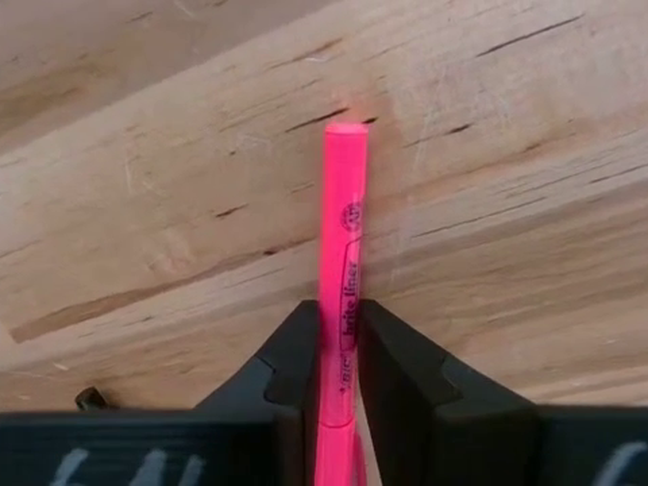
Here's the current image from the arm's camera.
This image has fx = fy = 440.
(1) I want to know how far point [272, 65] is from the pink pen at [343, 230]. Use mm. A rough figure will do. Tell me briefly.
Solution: Estimated: 39 millimetres.
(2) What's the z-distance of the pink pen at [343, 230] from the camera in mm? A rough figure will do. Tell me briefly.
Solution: Looks like 100 millimetres.
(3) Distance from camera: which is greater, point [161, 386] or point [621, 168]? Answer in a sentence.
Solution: My answer is point [161, 386].
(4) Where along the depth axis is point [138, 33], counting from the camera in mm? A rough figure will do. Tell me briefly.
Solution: About 91 millimetres from the camera.
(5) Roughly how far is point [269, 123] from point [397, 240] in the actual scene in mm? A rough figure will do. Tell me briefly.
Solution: About 41 millimetres, straight-line.
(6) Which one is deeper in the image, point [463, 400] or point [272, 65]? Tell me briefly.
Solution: Point [272, 65], I'd say.
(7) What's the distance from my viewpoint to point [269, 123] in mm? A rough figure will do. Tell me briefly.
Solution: Somewhere near 97 millimetres.
